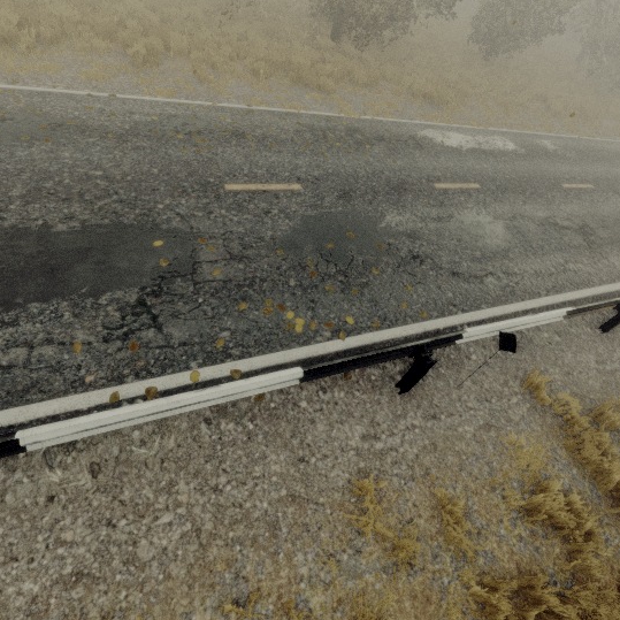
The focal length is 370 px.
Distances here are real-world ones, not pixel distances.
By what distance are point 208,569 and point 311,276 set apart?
3925 millimetres

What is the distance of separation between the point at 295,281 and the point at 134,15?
39.4ft

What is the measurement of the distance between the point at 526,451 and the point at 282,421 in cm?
342

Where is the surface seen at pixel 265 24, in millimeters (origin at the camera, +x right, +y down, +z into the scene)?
(-1665, -10690, 13267)

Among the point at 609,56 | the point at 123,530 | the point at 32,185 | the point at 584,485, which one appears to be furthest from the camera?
the point at 609,56

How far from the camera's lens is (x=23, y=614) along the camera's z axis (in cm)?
325

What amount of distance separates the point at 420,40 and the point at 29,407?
2305cm

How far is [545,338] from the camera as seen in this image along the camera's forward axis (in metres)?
6.70

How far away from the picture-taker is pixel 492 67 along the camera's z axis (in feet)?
59.2

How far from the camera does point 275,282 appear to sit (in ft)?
18.9

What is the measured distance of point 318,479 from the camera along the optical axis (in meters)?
4.37

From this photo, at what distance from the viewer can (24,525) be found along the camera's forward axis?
141 inches

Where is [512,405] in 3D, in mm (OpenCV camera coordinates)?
(3116, 1454, 5618)

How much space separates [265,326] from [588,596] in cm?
484

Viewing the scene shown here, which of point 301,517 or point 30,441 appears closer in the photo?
point 30,441

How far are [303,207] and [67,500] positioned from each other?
5.48 m

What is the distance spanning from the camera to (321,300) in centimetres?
576

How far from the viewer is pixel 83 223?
5534 millimetres

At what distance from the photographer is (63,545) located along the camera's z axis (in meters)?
3.55

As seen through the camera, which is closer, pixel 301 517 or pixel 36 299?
pixel 301 517

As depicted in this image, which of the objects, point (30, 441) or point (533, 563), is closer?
point (30, 441)

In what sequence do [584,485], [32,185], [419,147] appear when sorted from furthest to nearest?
[419,147] > [32,185] > [584,485]

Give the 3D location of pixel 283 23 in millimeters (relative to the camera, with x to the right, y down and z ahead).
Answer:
(-1026, -11268, 13897)
